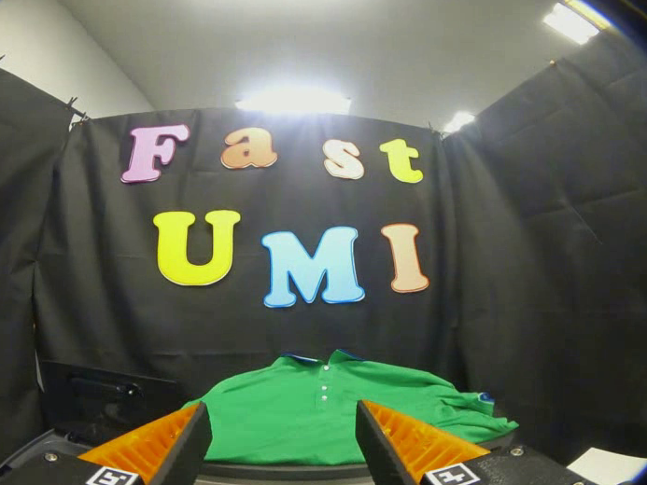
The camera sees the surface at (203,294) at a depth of 38.5 inches.
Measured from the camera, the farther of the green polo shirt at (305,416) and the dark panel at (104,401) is the dark panel.
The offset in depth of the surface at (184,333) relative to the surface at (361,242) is -8.5 inches.
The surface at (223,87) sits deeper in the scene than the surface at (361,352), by 59.8 inches.
